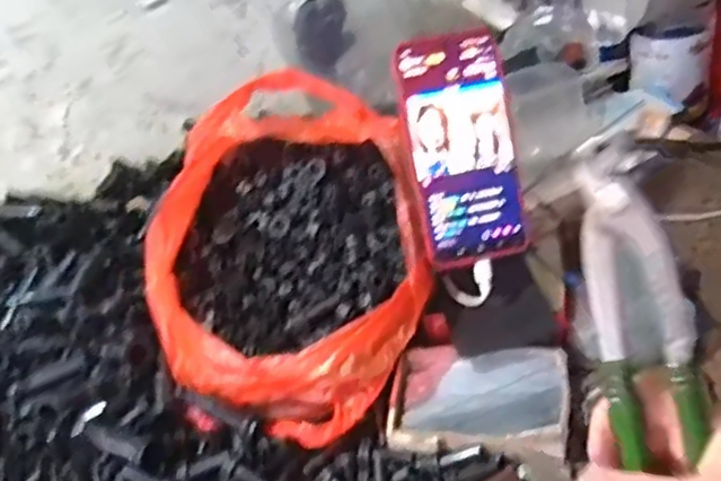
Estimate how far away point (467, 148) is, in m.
0.517
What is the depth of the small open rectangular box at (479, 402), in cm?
52.6
